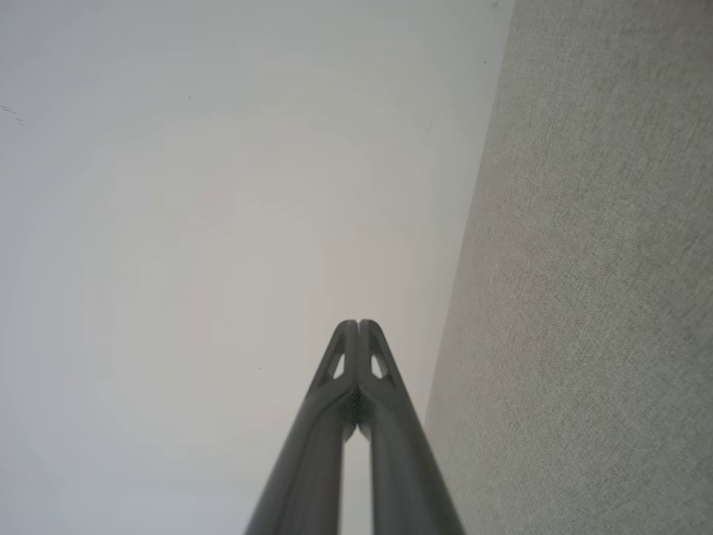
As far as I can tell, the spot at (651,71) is 15.0 centimetres from the camera.
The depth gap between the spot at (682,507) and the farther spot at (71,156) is 36.1 centimetres.
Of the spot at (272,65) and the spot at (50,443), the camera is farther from the spot at (50,443).
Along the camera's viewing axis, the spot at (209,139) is 50.0 centimetres out.
